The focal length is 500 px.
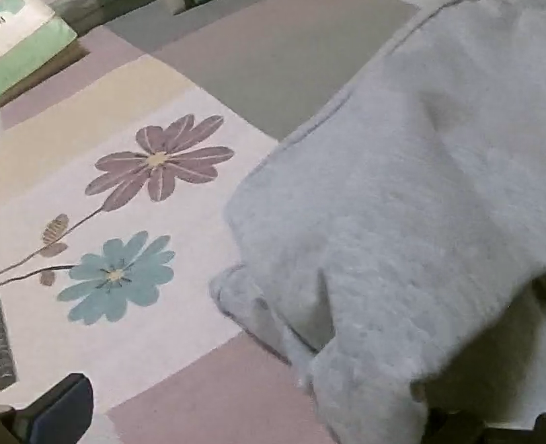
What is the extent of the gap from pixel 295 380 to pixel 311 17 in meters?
0.387

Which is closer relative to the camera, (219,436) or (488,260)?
(488,260)

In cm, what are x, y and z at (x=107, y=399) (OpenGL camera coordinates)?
(-7.7, -8.2, -21.6)

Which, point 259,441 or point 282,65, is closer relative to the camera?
point 259,441

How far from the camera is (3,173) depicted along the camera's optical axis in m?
0.390

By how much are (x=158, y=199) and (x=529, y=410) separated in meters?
0.245

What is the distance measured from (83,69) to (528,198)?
0.485 m

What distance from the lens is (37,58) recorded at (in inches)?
20.65

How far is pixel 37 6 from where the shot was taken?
542 millimetres

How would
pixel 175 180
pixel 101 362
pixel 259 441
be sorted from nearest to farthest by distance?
pixel 259 441 → pixel 101 362 → pixel 175 180

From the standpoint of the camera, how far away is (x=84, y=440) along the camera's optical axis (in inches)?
7.88

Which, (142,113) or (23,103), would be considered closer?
(142,113)

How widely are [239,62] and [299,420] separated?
1.074 ft

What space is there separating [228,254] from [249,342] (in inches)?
2.32

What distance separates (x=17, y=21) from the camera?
21.05 inches

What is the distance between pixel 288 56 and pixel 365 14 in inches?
4.22

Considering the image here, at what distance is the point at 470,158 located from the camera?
0.198m

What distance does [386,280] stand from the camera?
6.20 inches

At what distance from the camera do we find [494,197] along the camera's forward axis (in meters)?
0.179

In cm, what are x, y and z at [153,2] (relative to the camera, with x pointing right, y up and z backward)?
(-15.6, 30.4, -63.2)

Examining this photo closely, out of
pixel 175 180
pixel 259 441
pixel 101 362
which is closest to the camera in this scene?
pixel 259 441

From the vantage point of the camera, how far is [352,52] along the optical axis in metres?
0.404

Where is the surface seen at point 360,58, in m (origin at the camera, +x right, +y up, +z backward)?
(0.073, 0.134, -0.394)
